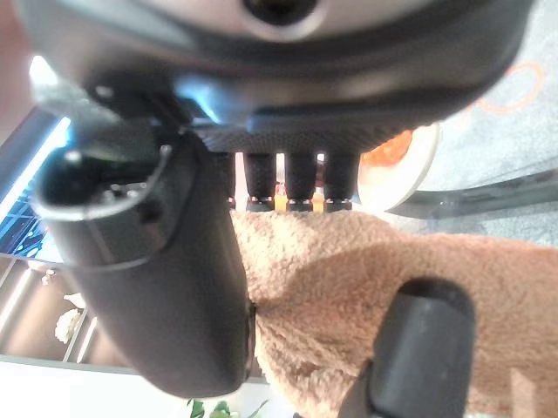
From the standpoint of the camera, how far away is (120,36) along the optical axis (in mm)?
41

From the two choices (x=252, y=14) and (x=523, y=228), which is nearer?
(x=252, y=14)

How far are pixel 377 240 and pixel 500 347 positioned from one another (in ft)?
0.169

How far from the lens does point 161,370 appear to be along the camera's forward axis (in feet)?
0.239

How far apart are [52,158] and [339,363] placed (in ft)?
0.344

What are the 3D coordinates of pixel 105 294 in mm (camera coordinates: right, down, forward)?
(-40, 18, 60)

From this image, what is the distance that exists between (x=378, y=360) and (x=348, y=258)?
33mm

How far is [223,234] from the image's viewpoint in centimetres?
6.8

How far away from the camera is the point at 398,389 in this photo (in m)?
0.075

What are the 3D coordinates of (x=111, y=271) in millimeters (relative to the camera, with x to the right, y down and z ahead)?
(-36, 12, 56)

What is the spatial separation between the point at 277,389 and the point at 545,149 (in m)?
0.667

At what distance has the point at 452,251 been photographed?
9.5 centimetres

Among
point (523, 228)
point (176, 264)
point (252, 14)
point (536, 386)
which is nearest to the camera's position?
point (252, 14)

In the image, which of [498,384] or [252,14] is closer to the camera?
[252,14]

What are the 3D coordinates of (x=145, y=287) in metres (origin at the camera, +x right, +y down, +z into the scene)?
(-0.031, 0.016, 0.060)

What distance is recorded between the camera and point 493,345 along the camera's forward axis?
87 mm

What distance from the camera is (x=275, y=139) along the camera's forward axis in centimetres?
8.0

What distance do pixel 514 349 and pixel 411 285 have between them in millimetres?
41

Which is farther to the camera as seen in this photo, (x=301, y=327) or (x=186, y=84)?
(x=301, y=327)

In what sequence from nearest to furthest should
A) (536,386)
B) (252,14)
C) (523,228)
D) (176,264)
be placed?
(252,14), (176,264), (536,386), (523,228)

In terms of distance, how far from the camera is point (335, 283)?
94mm

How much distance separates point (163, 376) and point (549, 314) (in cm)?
12.2

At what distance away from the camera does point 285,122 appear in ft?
0.194
